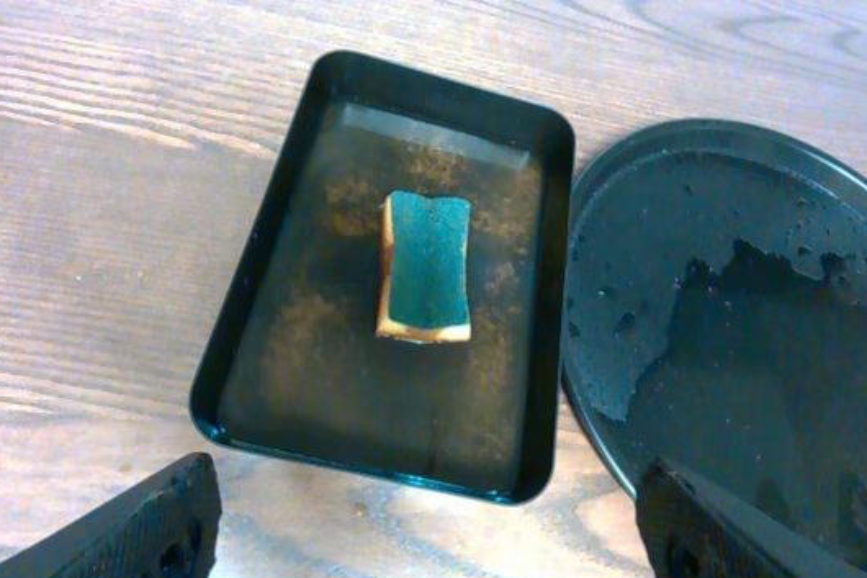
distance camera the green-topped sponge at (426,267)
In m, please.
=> 0.316 m
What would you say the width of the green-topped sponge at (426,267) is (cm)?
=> 5.1 cm
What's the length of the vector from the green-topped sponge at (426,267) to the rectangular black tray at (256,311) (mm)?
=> 104 mm
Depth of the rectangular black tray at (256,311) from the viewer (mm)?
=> 313 mm
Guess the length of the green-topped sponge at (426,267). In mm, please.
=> 93 mm
